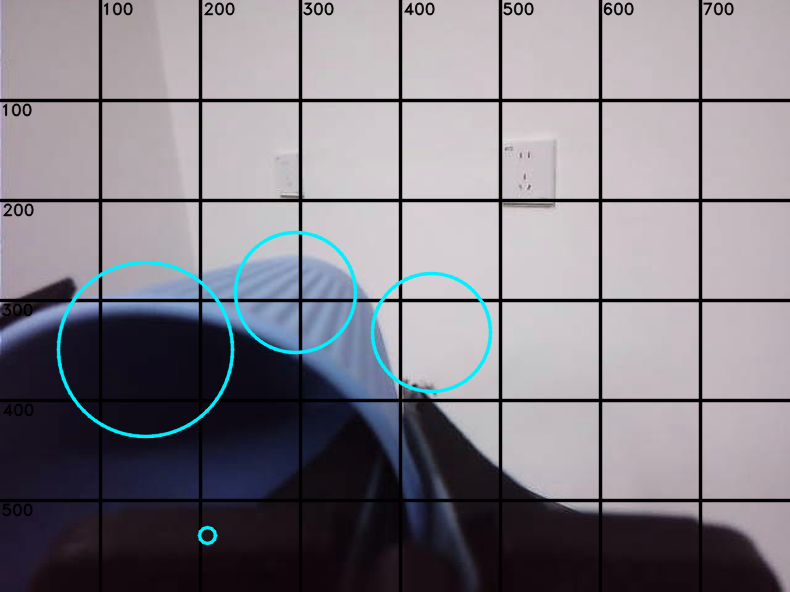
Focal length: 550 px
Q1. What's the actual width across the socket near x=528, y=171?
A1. 7.9 centimeters

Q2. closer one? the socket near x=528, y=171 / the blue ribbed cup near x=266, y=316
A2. The blue ribbed cup

